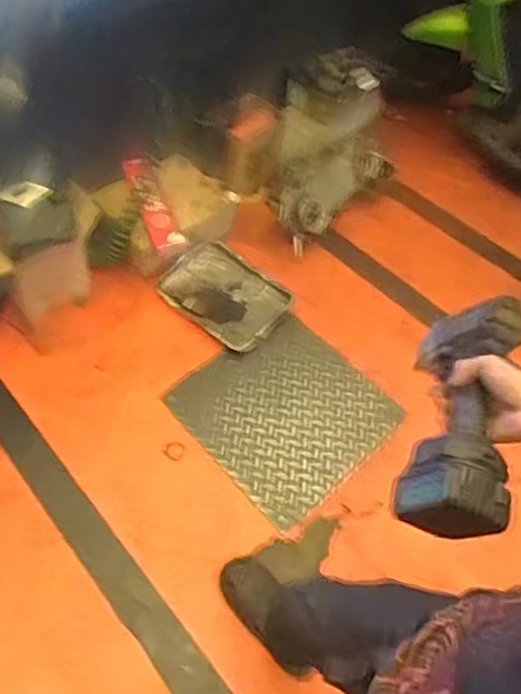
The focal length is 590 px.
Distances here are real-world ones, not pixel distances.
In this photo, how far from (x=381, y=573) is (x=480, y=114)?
1957mm

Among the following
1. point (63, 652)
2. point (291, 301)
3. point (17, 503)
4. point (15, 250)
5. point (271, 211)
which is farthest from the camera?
point (271, 211)

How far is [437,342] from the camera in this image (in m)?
0.740

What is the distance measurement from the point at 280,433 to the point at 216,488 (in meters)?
0.227

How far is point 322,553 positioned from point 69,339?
896 millimetres

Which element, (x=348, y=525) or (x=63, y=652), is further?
(x=348, y=525)

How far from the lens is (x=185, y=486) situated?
1528 millimetres

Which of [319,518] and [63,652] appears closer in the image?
[63,652]

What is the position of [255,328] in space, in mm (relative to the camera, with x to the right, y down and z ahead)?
(-17, -60, 1798)

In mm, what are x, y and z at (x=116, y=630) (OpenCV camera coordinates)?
(-314, 612, 1324)

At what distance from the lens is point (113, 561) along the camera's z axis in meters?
1.402

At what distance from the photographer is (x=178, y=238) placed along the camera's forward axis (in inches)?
69.39

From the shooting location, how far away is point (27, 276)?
1.674 meters

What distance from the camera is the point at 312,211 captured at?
201.2 cm

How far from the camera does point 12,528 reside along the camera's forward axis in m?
1.403

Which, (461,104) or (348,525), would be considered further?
(461,104)

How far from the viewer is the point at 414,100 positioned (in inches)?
95.13

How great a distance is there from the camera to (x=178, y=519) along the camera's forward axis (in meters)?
1.477

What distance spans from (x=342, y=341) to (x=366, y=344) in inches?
2.79

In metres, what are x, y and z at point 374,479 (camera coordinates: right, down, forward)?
(0.290, 0.336, 1.573)

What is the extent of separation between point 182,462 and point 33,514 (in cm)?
37.9

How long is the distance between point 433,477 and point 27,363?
1327mm

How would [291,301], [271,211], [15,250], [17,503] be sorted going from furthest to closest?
[271,211]
[291,301]
[15,250]
[17,503]
